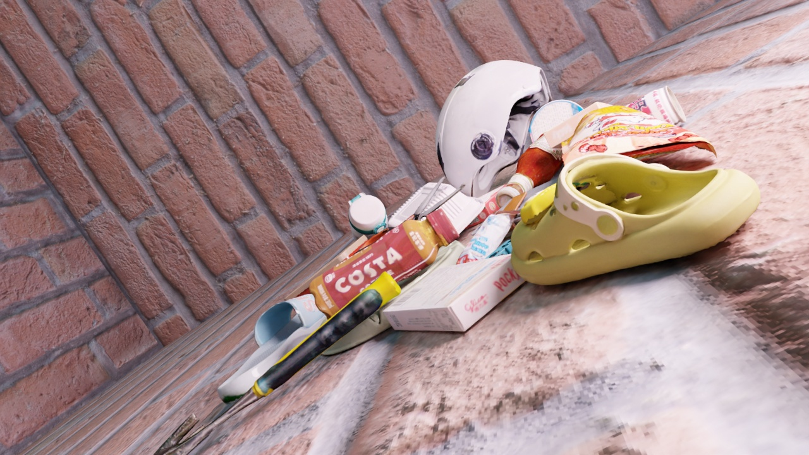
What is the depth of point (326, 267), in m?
0.919
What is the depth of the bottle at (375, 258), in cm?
65.6
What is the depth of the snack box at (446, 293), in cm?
54.6
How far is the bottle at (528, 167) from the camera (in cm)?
86.0
